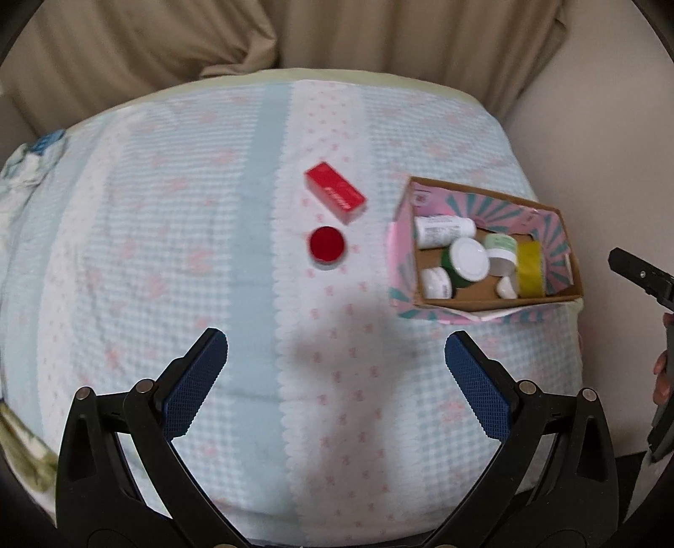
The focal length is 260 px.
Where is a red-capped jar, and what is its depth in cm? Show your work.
Pixel: (326, 245)
Edge pixels: (325, 226), (329, 265)
Size in the image = sqrt((329 - 325)^2 + (265 - 226)^2) = 39 px
Actual size: about 5.5 cm
Depth = focal length * actual size / size in the image = 260 * 5.5 / 39 = 36.7 cm
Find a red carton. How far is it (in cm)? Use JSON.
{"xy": [336, 192], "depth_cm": 38.2}
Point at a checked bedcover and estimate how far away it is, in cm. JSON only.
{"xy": [168, 252], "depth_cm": 35.7}
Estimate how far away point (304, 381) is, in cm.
30.9
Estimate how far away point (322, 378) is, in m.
0.312
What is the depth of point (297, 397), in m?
0.298
